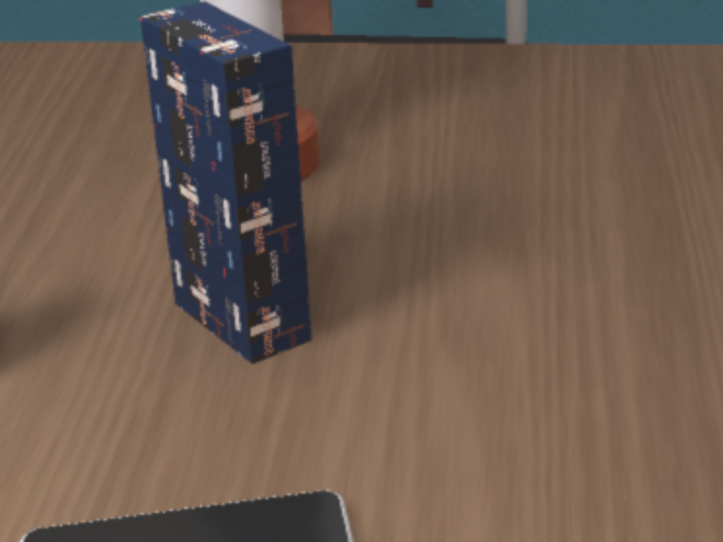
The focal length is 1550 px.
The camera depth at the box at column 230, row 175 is 32.1 inches.
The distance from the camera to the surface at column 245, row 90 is 31.3 inches.
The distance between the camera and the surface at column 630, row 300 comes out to 35.9 inches.
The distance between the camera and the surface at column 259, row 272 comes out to 33.3 inches.
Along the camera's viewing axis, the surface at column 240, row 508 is 29.2 inches out.
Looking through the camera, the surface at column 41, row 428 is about 32.4 inches away.
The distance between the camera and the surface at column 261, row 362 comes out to 34.2 inches.
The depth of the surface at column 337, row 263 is 38.1 inches.
